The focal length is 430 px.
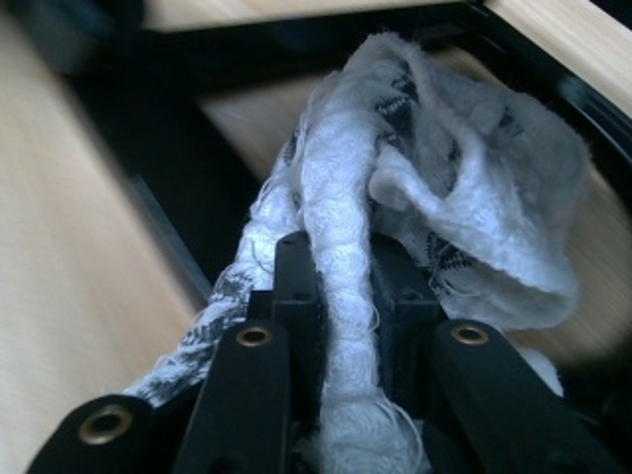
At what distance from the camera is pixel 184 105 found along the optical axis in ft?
0.541

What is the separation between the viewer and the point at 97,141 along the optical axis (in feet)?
0.466

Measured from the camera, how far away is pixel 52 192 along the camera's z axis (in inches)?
4.96

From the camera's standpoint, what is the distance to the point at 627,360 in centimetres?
15.8

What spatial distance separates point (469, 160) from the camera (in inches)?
3.74

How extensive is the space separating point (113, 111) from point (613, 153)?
0.232 meters

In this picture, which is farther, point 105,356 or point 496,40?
point 496,40

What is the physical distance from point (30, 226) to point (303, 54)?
0.140 metres

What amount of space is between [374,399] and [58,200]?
108 millimetres

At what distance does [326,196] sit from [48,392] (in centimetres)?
7.8

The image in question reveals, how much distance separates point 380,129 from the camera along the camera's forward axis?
10.1 centimetres

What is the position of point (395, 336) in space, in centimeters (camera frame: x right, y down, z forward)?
(1.4, 1.7, 7.4)

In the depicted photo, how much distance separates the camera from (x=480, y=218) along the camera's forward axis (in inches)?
3.56

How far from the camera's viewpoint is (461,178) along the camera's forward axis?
0.094m

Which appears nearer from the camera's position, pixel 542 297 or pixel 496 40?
pixel 542 297

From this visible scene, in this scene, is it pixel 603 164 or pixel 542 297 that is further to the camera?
pixel 603 164

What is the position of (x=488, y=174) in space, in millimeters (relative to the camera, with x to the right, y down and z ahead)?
(38, -14, 95)

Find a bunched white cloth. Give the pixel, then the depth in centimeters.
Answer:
(463, 178), 9.3 centimeters
